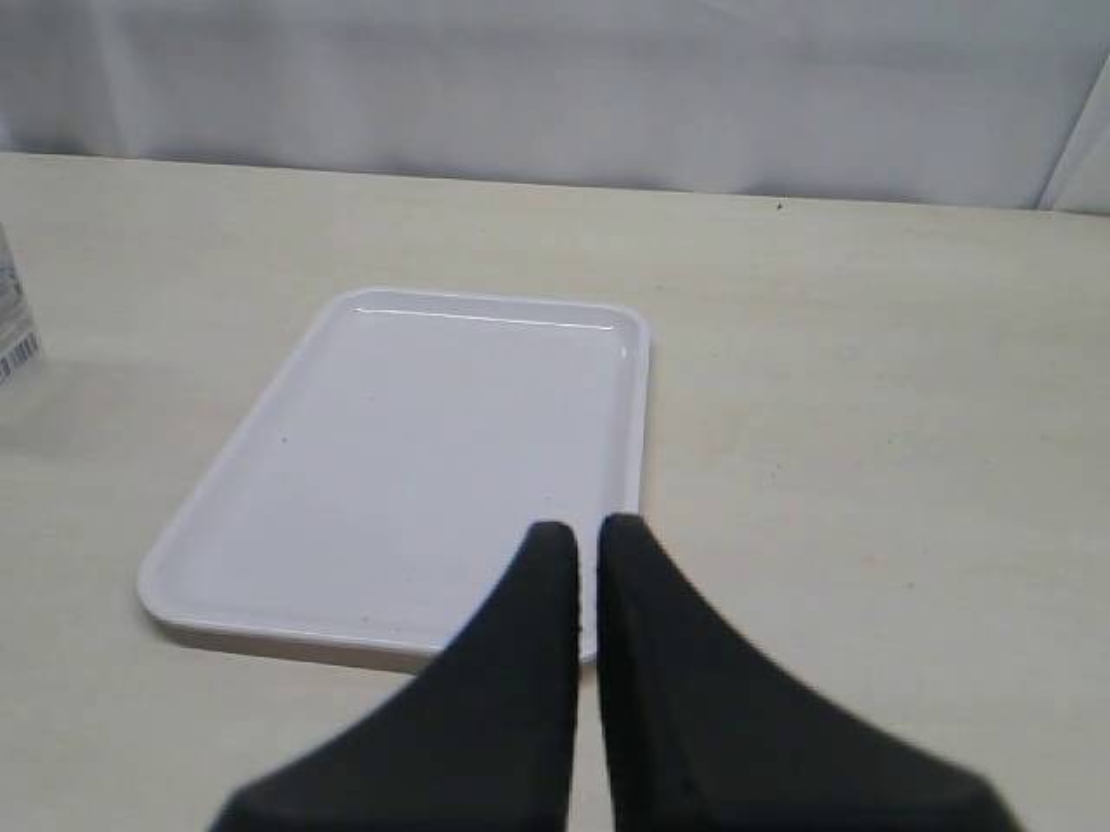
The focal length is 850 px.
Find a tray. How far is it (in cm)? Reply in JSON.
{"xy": [425, 425], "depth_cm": 44.4}
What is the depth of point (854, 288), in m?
0.576
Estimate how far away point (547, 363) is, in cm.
49.5
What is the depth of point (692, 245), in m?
0.631
